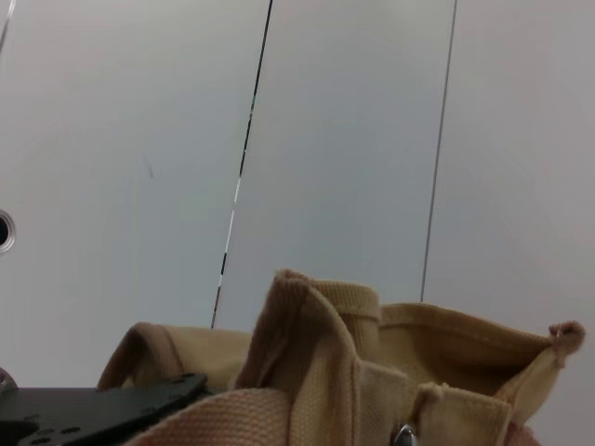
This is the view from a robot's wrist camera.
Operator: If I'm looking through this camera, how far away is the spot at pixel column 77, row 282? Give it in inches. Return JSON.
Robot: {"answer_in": 31}
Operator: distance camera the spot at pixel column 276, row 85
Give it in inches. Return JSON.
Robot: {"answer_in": 37}
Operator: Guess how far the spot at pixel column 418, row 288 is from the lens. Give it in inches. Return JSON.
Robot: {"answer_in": 26}
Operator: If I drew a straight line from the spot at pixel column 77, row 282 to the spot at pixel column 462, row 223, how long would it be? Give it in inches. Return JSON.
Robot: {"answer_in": 21}
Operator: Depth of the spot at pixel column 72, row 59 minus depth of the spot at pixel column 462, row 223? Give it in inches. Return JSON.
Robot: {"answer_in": 6}
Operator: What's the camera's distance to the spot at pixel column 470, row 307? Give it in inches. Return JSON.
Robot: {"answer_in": 24}
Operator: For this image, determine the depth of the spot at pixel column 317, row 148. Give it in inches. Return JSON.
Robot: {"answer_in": 33}
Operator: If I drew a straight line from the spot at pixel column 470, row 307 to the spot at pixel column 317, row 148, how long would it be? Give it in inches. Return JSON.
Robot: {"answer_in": 14}
